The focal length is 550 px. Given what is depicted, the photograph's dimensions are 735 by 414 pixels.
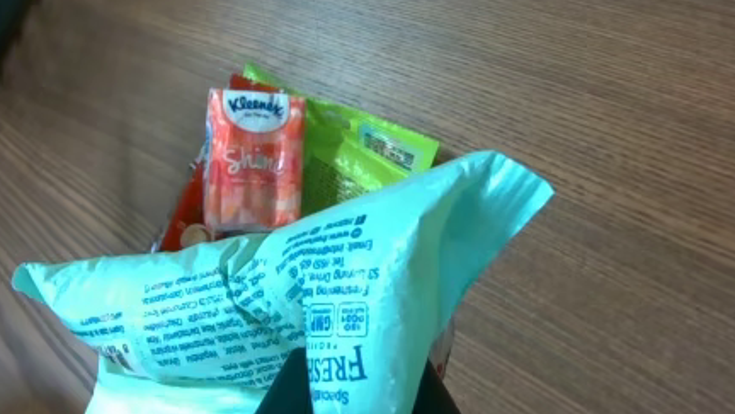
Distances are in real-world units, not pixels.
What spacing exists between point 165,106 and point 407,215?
0.347 meters

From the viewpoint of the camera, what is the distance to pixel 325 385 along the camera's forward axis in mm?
77

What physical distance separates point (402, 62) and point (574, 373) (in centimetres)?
18.5

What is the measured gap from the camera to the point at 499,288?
0.889 feet

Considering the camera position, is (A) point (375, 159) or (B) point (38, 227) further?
(B) point (38, 227)

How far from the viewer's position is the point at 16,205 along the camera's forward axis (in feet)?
1.435

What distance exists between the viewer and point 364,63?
12.82 inches

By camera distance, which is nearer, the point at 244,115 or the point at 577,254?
the point at 577,254

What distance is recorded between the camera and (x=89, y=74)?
43.0 centimetres

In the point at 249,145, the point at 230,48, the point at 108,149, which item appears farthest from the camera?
the point at 108,149

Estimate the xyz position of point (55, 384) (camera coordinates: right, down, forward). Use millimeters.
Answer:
(-214, 121, 382)

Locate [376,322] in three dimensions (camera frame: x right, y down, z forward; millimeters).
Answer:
(1, 16, 77)

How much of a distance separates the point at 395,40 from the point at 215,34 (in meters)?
0.140

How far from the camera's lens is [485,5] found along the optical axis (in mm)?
300

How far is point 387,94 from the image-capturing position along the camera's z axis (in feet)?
1.037

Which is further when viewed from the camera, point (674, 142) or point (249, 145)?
point (249, 145)

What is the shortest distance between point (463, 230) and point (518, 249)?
188mm

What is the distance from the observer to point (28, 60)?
0.469 m

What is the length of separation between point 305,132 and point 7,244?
28.1 centimetres

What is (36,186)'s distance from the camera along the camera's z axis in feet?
1.412

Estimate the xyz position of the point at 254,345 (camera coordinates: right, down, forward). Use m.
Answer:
(-0.021, 0.025, 0.103)

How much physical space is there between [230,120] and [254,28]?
0.112 m

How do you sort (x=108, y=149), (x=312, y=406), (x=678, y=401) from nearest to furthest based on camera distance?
(x=312, y=406)
(x=678, y=401)
(x=108, y=149)
